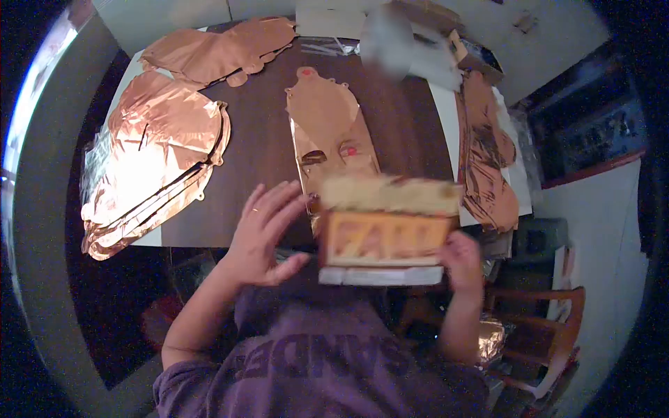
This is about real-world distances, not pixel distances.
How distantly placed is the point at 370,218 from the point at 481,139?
37.9 cm

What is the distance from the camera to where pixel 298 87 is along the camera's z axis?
357mm

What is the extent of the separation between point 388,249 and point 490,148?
39.5 centimetres

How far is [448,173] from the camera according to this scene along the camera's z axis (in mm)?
382

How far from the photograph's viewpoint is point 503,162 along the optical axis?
41.4 centimetres

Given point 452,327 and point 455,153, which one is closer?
point 452,327

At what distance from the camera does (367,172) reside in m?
0.337

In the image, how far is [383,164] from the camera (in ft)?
1.173

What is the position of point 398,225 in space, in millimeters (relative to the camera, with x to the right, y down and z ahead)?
(93, 32, 281)

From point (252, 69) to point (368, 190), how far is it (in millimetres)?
332

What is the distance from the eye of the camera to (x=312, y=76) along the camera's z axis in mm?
362

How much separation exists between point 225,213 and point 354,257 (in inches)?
8.17

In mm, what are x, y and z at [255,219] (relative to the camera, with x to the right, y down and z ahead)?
(-94, 22, 259)

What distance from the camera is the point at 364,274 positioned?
0.290 metres

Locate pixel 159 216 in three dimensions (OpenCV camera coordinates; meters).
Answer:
(-0.297, 0.025, 0.287)

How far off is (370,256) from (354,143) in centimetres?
18.4

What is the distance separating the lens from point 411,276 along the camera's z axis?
291 millimetres

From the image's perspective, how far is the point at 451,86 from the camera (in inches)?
16.10

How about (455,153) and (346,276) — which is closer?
(346,276)

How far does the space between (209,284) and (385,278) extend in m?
0.250
